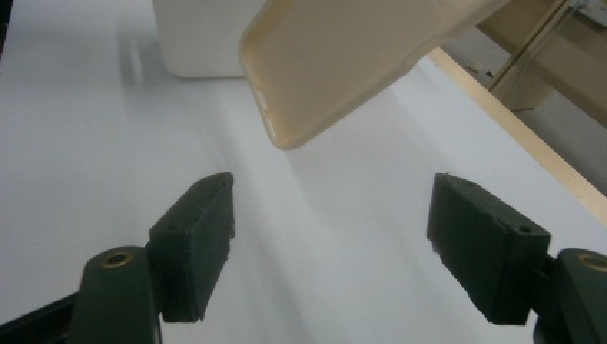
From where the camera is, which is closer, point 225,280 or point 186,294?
point 186,294

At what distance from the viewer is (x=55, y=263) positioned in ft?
0.573

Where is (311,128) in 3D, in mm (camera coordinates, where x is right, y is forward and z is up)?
(5, 169, 24)

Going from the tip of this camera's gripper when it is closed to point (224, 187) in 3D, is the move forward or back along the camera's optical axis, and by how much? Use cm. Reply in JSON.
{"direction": "back", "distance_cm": 1.8}

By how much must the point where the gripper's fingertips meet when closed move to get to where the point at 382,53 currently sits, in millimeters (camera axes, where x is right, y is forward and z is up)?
(28, 31, 63)

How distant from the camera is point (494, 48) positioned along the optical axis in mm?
2246

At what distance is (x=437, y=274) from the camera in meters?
0.229

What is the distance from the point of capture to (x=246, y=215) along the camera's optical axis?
0.223 meters

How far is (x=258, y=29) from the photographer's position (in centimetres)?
19.7

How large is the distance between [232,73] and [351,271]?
21.6 centimetres

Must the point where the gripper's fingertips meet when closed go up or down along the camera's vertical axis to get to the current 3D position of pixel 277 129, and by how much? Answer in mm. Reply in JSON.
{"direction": "up", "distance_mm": 34}

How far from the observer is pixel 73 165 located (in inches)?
8.43

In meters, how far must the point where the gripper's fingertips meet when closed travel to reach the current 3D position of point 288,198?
0.131

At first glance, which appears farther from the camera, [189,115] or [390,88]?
[390,88]

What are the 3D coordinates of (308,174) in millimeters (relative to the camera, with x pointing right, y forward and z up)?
(5, 261, -1)

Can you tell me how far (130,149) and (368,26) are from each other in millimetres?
190

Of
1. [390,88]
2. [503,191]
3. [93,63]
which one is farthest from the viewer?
[390,88]

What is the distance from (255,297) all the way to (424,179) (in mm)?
190

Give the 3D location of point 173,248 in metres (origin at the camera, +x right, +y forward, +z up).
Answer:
(-0.028, 0.067, -0.016)

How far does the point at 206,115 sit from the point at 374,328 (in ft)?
0.701

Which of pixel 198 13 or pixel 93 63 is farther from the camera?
pixel 93 63

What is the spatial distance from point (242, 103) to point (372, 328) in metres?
0.218

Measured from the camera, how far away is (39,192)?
0.647 ft

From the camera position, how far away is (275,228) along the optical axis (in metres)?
0.222

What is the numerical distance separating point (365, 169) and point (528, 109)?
2.132 m

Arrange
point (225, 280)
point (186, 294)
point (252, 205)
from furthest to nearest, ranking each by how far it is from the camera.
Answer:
point (252, 205) > point (225, 280) > point (186, 294)

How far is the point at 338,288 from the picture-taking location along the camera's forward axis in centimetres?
20.4
